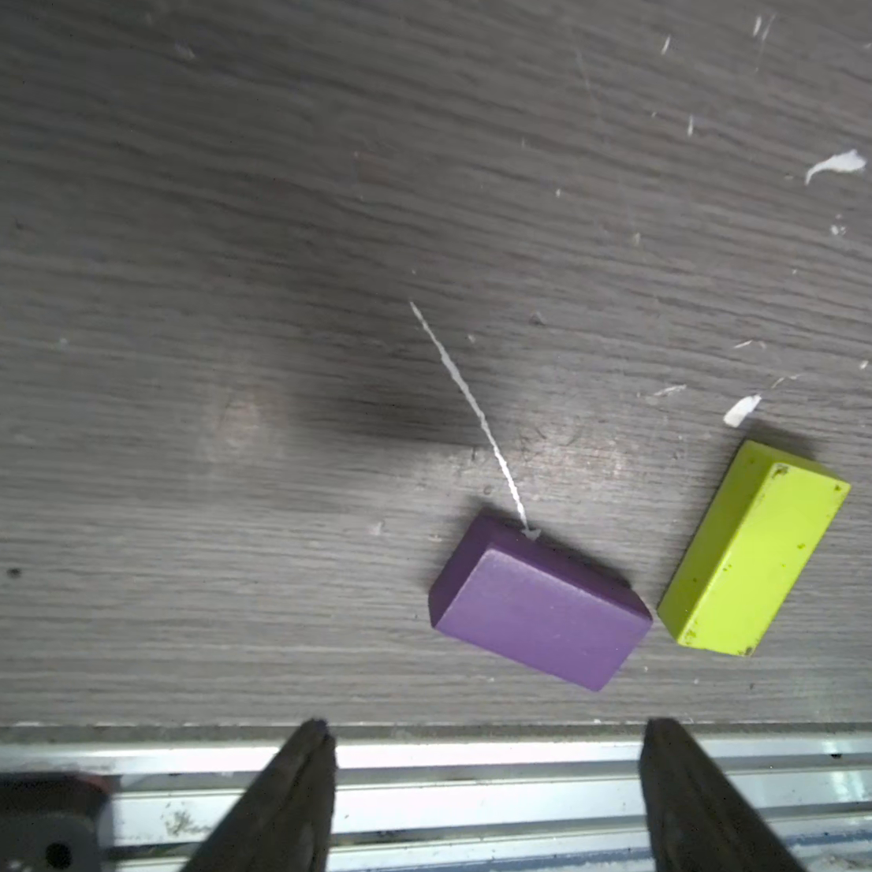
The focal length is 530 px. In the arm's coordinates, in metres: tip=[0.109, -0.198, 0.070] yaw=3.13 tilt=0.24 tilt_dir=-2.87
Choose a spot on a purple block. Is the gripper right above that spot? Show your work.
Purple block: at (514, 598)
Where the gripper would land: (430, 557)
Error right in the image ≈ 0.021 m
Error up in the image ≈ -0.006 m
Image right, in the arm's axes = (cos(yaw), sin(yaw)) = (cos(3.13), sin(3.13)) = (-1.000, 0.012)
Image up, in the arm's axes = (-sin(yaw), cos(yaw)) = (-0.012, -1.000)
Move = error right × image right + error up × image up = 0.021 × (-1.000, 0.012) + (-0.006) × (-0.012, -1.000) = (-0.021, 0.006) m
Goal = tip + move = (0.109, -0.198) + (-0.021, 0.006) = (0.088, -0.192) m
Distance to move = √((-0.021)² + 0.006²) = 0.022 m
Lined up (within 0.02 m)? 0.022 ≥ 0.02, so no
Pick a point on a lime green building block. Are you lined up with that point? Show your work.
Lime green building block: at (776, 503)
Where the gripper would land: (430, 557)
Error right in the image ≈ 0.096 m
Error up in the image ≈ 0.014 m
Image right, in the arm's axes = (cos(yaw), sin(yaw)) = (cos(3.13), sin(3.13)) = (-1.000, 0.012)
Image up, in the arm's axes = (-sin(yaw), cos(yaw)) = (-0.012, -1.000)
Move = error right × image right + error up × image up = 0.096 × (-1.000, 0.012) + 0.014 × (-0.012, -1.000) = (-0.096, -0.013) m
Goal = tip + move = (0.109, -0.198) + (-0.096, -0.013) = (0.013, -0.211) m
Distance to move = √((-0.096)² + (-0.013)²) = 0.097 m
Lined up (within 0.02 m)? 0.097 ≥ 0.02, so no
